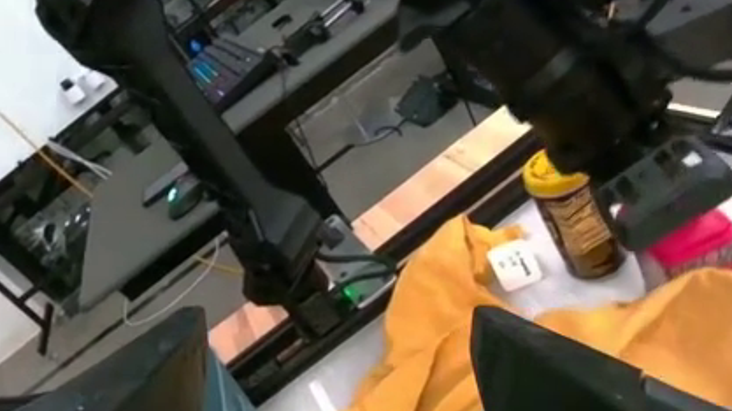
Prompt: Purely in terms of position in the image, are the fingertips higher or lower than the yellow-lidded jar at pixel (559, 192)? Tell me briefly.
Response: The fingertips are lower in the image.

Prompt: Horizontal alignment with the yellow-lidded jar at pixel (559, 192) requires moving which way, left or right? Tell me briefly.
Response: I'm going with right.

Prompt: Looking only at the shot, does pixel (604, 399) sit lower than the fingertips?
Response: Yes.

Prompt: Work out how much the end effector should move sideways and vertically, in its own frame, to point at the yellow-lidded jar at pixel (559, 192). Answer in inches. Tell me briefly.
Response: Go 7.6 inches right and 2.6 inches down.

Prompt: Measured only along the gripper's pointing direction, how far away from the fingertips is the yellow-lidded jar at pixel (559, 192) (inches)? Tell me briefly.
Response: 12.5 inches forward.

